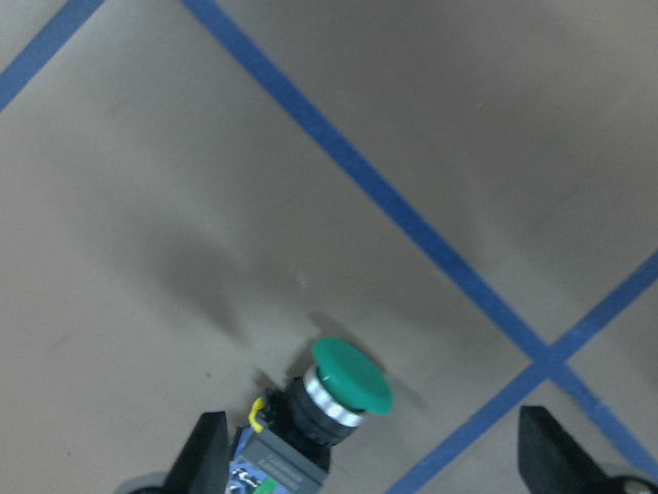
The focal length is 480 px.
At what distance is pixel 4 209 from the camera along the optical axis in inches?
7.74

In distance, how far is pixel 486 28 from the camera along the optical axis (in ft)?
0.621

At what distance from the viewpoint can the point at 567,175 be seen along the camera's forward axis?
197 millimetres

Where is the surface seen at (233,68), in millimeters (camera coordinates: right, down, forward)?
(-39, -72, 190)

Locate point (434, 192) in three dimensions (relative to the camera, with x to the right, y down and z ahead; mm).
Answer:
(42, -23, 197)

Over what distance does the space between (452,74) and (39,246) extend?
0.184 meters

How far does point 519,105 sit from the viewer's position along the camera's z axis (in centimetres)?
19.3

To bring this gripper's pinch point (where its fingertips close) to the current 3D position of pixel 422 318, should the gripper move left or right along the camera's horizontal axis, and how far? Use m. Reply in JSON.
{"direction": "right", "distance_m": 0.026}

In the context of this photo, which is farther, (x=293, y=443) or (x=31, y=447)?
(x=31, y=447)

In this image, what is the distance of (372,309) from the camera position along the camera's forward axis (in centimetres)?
20.4

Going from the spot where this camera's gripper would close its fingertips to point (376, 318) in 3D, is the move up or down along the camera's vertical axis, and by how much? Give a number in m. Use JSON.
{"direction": "up", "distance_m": 0.028}

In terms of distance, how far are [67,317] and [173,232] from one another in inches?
2.33

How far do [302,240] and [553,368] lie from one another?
0.404 feet

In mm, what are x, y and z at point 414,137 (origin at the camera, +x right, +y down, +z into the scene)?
(34, -45, 194)

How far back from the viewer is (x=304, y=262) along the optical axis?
0.201m

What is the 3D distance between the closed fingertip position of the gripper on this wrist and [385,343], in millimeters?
50

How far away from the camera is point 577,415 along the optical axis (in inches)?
8.34

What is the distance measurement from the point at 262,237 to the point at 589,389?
0.518ft

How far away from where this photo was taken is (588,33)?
0.624ft

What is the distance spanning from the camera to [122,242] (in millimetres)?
199

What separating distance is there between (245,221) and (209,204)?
1.6cm

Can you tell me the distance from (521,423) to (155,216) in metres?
0.155

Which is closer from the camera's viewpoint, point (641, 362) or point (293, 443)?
point (293, 443)

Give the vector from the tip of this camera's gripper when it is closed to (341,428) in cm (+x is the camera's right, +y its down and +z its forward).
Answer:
(-0.9, 1.2, 2.3)
